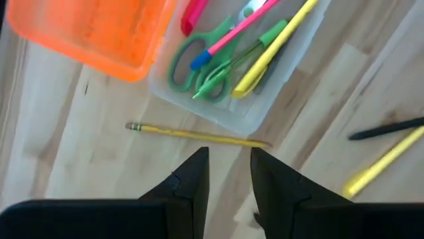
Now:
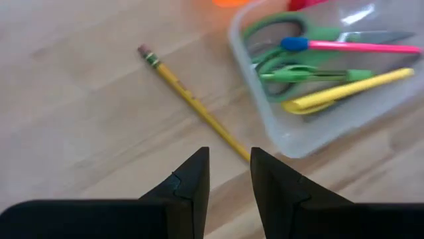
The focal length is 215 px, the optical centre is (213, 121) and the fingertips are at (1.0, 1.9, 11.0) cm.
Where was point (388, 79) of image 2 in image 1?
[302, 15]
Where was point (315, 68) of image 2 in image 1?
[230, 60]
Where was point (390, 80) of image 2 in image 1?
[304, 15]
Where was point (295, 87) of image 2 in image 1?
[227, 81]
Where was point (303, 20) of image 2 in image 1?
[197, 36]
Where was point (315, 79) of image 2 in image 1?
[241, 62]
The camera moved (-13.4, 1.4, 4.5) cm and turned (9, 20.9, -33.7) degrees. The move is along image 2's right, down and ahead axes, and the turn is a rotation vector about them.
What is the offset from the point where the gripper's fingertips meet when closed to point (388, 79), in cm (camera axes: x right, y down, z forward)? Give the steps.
Match in image 1: (302, 15)
Lens distortion: small
Without the rotation = (302, 15) rotated by (-9, -20.9, 33.7) degrees = (248, 97)
Disparity in x = 248 - 388 = -140 px
Pixels from centre = 248 - 213 = 35 px
Depth = (focal length * move right - pixels from centre * move ahead) / disparity = (215 * (-13.4) - 35 * 4.5) / (-140) = (-2881 - 157.5) / (-140) = -3038.5 / (-140) = 21.7 cm
Right of the camera: about 17.9 cm
Down from the camera: about -4.3 cm
From the fingertips = (right, down, depth) - fingertips = (17.9, -4.3, 21.7) - (1.0, 1.9, 11.0) = (16.9, -6.2, 10.7) cm
Between the fingers? no
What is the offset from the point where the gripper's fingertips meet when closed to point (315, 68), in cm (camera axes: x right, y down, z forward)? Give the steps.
Match in image 1: (230, 60)
Lens distortion: small
Without the rotation = (230, 60) rotated by (-9, -20.9, 33.7) degrees = (176, 90)
Disparity in x = 176 - 315 = -139 px
Pixels from centre = 176 - 213 = -37 px
Depth = (focal length * move right - pixels from centre * move ahead) / disparity = (215 * (-13.4) - (-37) * 4.5) / (-139) = (-2881 - (-166.5)) / (-139) = -2714.5 / (-139) = 19.5 cm
Right of the camera = (x - centre x) * depth / focal length = (315 - 213) * 19.5 / 215 = 9.3 cm
Down from the camera = (y - centre y) * depth / focal length = (68 - 121) * 19.5 / 215 = -4.8 cm
From the fingertips = (right, down, depth) - fingertips = (9.3, -4.8, 19.5) - (1.0, 1.9, 11.0) = (8.3, -6.7, 8.5) cm
Between the fingers? no
